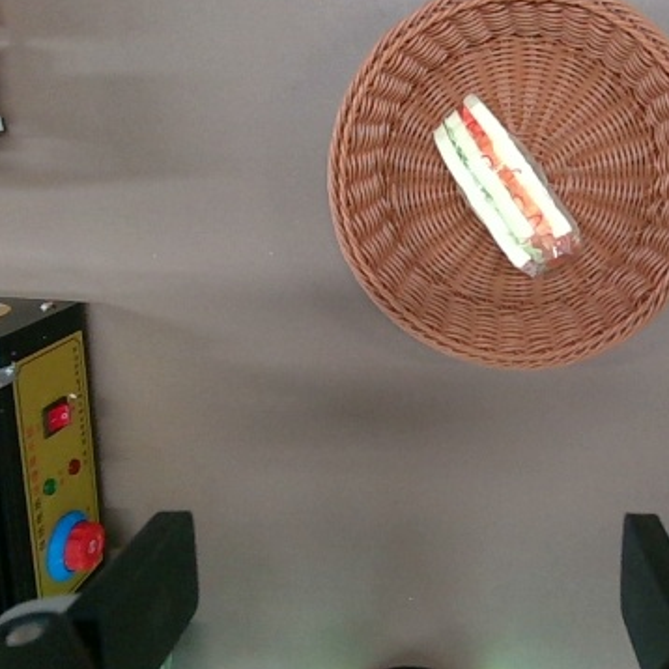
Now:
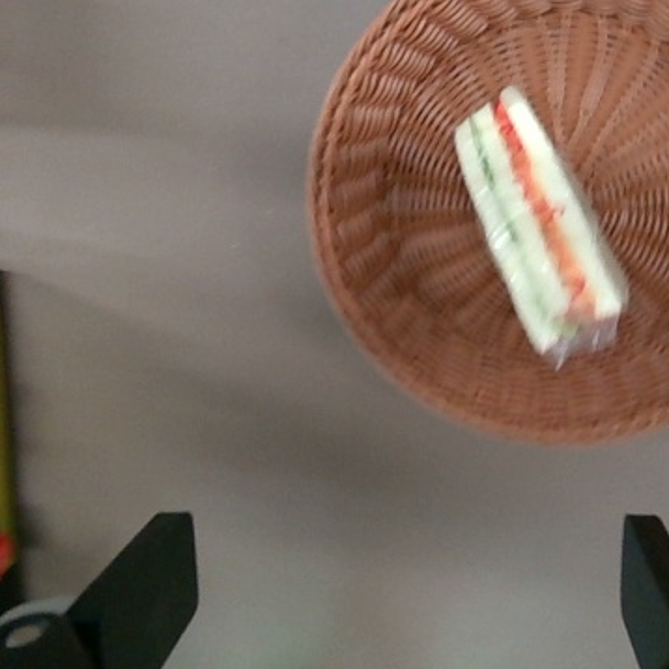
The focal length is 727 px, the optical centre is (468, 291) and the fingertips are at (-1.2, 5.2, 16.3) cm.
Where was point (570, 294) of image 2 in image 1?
[534, 224]
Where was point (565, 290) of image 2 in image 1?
[529, 222]
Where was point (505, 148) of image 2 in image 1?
[472, 137]
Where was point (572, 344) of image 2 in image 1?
[541, 263]
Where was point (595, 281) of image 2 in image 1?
[550, 212]
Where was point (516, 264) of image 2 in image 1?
[492, 213]
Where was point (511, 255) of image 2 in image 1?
[487, 207]
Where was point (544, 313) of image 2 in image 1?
[517, 240]
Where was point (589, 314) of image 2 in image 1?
[549, 236]
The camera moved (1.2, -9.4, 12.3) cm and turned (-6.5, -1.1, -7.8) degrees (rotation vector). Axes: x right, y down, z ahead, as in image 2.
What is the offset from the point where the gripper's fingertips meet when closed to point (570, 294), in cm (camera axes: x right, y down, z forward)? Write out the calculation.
In image 1: (534, 224)
Lens distortion: small
With the camera's turn undone = (534, 224) rotated by (6.5, 1.1, 7.8) degrees = (564, 150)
Parallax in y = 150 − 294 = -144 px
Pixels from centre = 150 − 291 = -141 px
Depth = (focal length × move down − pixels from centre × move ahead) ÷ parallax = (727 × (-9.4) − (-141) × 12.3) ÷ (-144) = (-6833.8 − (-1734.3)) ÷ (-144) = -5099.5 ÷ (-144) = 35.4 cm
Right of the camera = (x − centre x) × depth ÷ focal length = (570 − 468) × 35.4 ÷ 727 = 5.0 cm
Down from the camera = (y − centre y) × depth ÷ focal length = (294 − 291) × 35.4 ÷ 727 = 0.1 cm
From the fingertips = (right, down, depth) − fingertips = (5.0, 0.1, 35.4) − (-1.2, 5.2, 16.3) = (6.2, -5.1, 19.1) cm
Between the fingers? no
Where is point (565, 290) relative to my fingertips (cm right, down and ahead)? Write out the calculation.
In image 1: (529, 222)
Lens distortion: small
With the camera's turn undone = (529, 222) rotated by (6.5, 1.1, 7.8) degrees = (559, 148)
Parallax in y = 148 − 290 = -142 px
Pixels from centre = 148 − 291 = -143 px
Depth = (focal length × move down − pixels from centre × move ahead) ÷ parallax = (727 × (-9.4) − (-143) × 12.3) ÷ (-142) = (-6833.8 − (-1758.9)) ÷ (-142) = -5074.9 ÷ (-142) = 35.7 cm
Right of the camera = (x − centre x) × depth ÷ focal length = (565 − 468) × 35.7 ÷ 727 = 4.8 cm
Down from the camera = (y − centre y) × depth ÷ focal length = (290 − 291) × 35.7 ÷ 727 = 0.0 cm
From the fingertips = (right, down, depth) − fingertips = (4.8, 0.0, 35.7) − (-1.2, 5.2, 16.3) = (6.0, -5.2, 19.4) cm
Between the fingers? no
